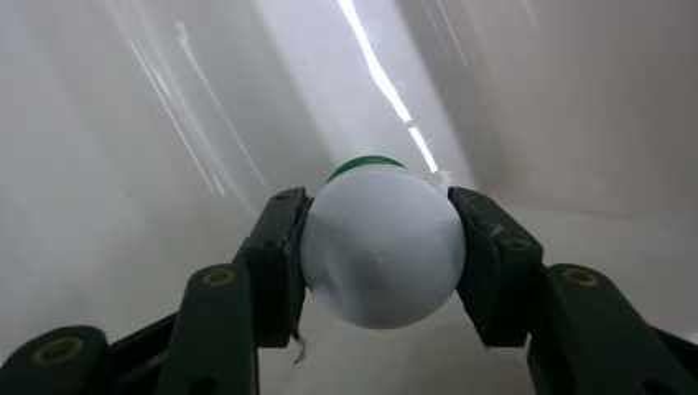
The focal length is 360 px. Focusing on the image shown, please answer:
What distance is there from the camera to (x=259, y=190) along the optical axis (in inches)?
7.53

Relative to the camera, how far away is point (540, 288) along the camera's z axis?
72 mm

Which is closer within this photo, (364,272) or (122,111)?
(364,272)

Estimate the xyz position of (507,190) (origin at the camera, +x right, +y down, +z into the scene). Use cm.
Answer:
(8.5, -0.4, 19.0)

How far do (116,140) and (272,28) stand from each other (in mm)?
100

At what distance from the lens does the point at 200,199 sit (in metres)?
0.191

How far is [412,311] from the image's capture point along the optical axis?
89 millimetres

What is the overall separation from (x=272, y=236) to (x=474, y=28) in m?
0.157

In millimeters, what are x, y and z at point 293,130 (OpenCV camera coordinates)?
(-28, -35, 187)

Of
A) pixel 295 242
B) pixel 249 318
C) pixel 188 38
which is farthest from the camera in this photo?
pixel 188 38

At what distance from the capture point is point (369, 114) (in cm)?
18.6

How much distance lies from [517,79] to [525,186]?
0.178ft

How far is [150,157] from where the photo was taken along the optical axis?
0.186 metres

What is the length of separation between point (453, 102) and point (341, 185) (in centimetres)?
12.1

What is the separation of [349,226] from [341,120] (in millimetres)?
110

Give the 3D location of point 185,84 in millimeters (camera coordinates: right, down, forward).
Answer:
(-83, -58, 182)

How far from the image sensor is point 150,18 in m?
0.177

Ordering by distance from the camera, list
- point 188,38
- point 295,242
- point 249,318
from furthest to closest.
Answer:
point 188,38, point 295,242, point 249,318

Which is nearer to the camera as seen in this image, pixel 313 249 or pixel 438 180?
pixel 313 249

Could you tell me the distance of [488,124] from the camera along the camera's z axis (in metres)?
0.187

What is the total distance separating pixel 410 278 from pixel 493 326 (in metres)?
0.021

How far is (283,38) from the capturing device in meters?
0.179

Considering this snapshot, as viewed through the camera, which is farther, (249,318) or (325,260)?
(325,260)
